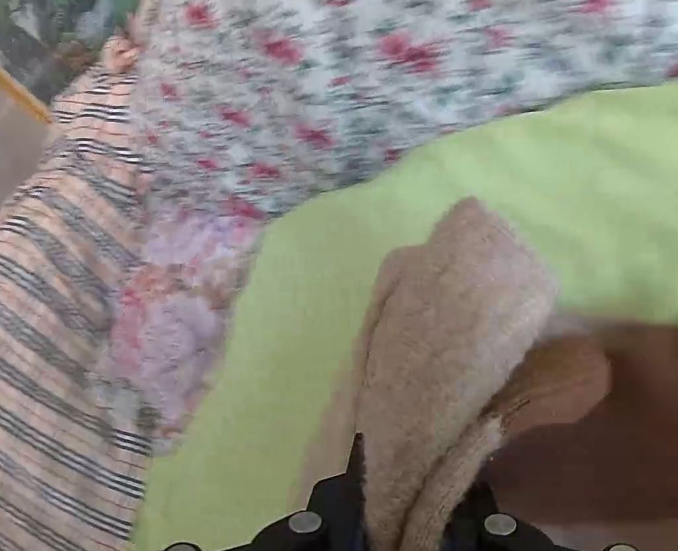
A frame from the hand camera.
Q1. Is point [83, 131] nearer the camera than point [375, 67], or is it the reverse?
A1. Point [375, 67].

Q2. Which of point [386, 59] and point [162, 97] is at the front, depth-wise?
A2. Point [386, 59].

Q3. Of point [341, 186] and point [229, 323], which lies nearer to the camera?
A3. Point [341, 186].

Q4. please estimate depth for point [283, 98]
[centimeters]
A4. Approx. 39.4cm.

Q5. Please determine how far apart point [375, 67] and point [386, 59] are. [centimeters]
A5. Approx. 1.4cm.

